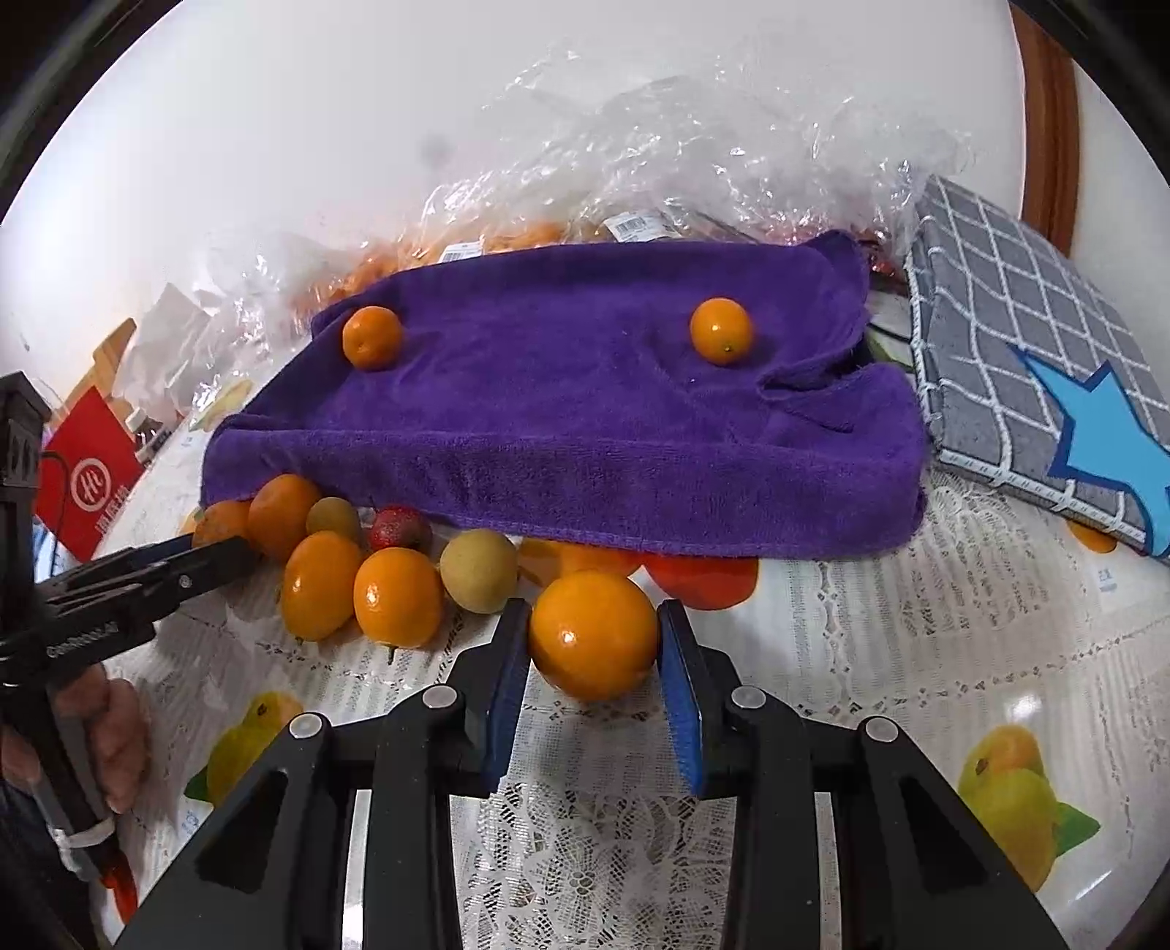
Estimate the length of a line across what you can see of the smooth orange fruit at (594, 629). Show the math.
Real span ~ 3.4 cm
Edge pixels: (594, 567), (594, 701)
Apparent span = 701 - 567 = 134 px
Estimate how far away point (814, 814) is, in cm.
4.7
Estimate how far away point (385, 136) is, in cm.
34.1
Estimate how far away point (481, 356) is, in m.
0.252
